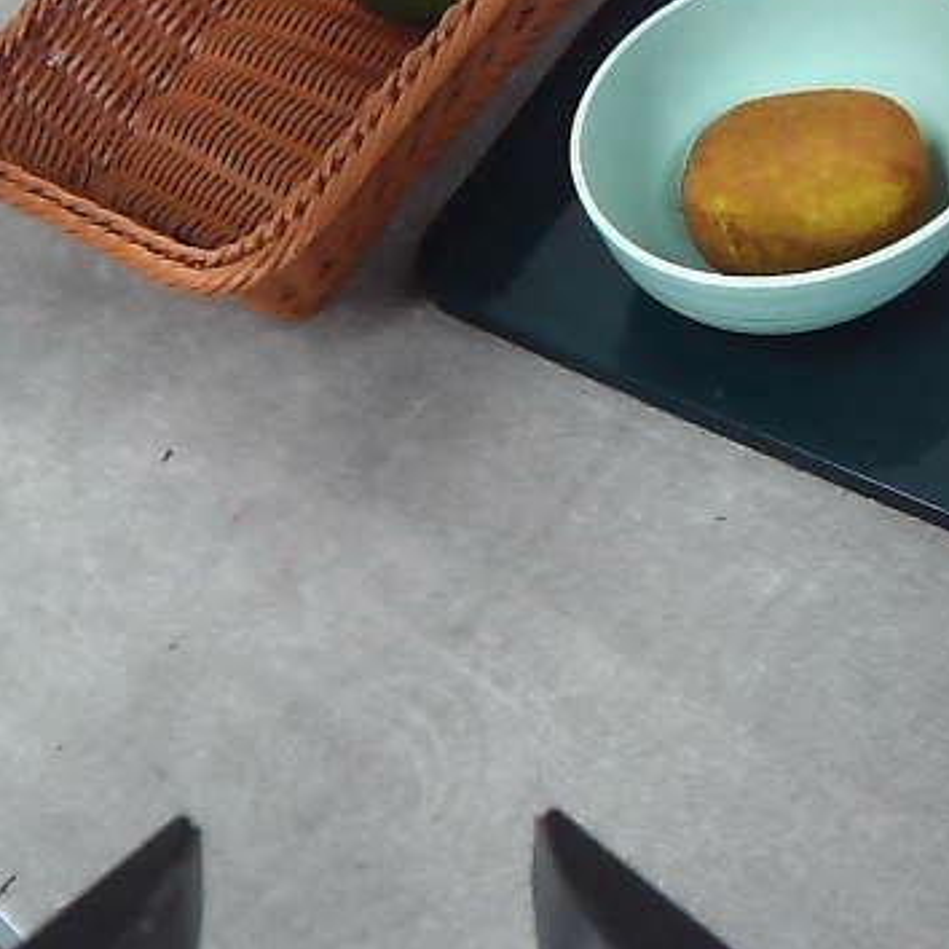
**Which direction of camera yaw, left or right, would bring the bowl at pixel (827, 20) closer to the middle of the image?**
Right

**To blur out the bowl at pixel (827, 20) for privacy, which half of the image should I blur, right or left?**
Right

